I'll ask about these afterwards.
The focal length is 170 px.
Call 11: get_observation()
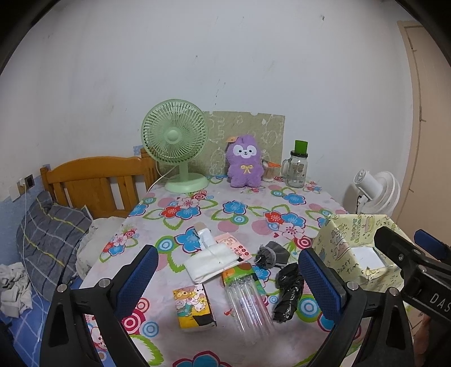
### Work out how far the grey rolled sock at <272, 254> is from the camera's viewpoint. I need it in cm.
About 29.3cm

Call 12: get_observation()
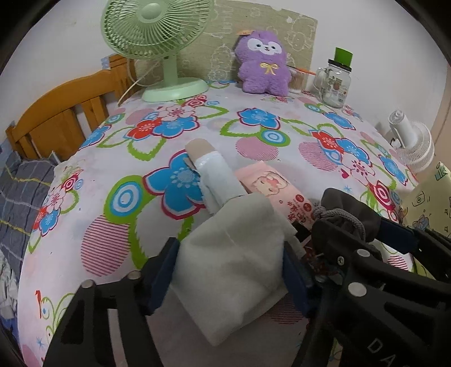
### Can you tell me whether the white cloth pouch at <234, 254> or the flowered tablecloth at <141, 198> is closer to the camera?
The white cloth pouch

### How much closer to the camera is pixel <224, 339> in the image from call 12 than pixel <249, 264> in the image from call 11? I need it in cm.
21.3cm

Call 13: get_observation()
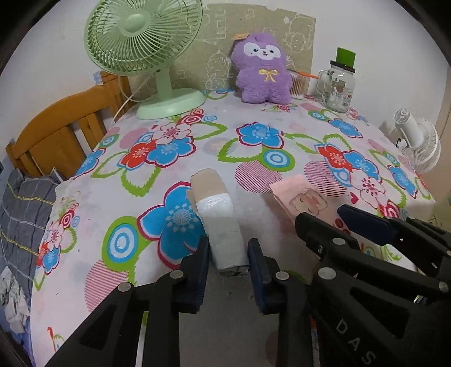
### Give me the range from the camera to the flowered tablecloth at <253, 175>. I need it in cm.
About 19.3cm

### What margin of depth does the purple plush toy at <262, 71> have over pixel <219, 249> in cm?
About 19.8cm

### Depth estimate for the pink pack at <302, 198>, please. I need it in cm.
About 13.2cm

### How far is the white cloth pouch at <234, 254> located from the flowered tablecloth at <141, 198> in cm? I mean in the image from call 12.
About 10.8cm

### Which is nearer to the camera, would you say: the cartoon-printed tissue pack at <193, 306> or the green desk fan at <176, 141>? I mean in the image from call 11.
The cartoon-printed tissue pack

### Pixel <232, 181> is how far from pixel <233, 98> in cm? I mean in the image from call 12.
About 26.6cm

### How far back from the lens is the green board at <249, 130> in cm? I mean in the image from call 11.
About 70.0cm

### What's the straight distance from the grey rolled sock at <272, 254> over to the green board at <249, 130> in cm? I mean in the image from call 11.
About 56.3cm

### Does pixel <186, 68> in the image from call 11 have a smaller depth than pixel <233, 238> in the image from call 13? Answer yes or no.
No

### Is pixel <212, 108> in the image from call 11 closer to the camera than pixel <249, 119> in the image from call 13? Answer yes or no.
No

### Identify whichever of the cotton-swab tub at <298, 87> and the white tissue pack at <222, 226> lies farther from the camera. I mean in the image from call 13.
The cotton-swab tub

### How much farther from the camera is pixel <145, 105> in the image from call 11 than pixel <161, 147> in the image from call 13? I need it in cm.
38.0cm

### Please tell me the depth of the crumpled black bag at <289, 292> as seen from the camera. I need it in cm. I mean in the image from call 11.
About 21.3cm

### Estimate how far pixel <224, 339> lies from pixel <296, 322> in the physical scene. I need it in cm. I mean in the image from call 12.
About 5.0cm

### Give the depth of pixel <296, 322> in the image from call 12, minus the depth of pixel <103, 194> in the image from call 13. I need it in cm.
-9.2cm

